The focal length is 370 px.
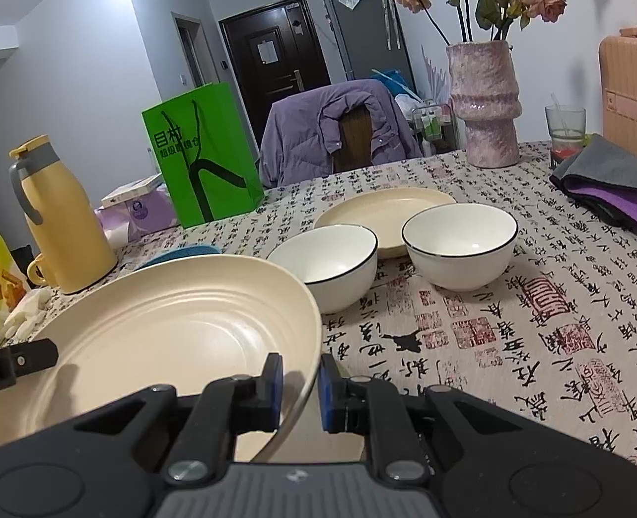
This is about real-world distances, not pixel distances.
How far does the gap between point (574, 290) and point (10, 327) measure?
873 mm

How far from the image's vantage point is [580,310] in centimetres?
27.6

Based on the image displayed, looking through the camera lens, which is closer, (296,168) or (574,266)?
(574,266)

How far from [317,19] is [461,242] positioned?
4873mm

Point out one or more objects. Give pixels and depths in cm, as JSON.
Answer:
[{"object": "cream plate", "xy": [178, 328], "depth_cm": 19.9}, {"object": "white bowls", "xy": [459, 244], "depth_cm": 38.4}]

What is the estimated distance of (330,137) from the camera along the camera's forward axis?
130.4 cm

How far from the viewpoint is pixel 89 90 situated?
2.51 m

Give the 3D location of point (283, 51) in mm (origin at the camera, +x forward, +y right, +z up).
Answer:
(4368, -434, 2767)

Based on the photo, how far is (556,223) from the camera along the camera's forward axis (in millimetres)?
413

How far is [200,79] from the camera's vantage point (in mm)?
3633

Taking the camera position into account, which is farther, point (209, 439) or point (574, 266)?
point (574, 266)

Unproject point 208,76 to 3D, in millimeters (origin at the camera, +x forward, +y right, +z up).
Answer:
(3838, -1264, 2166)

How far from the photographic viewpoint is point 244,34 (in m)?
4.26

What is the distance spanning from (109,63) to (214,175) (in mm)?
2714

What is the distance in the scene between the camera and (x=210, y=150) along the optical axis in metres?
0.69

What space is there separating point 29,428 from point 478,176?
2.293ft

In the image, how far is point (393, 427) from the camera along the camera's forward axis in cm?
6.8
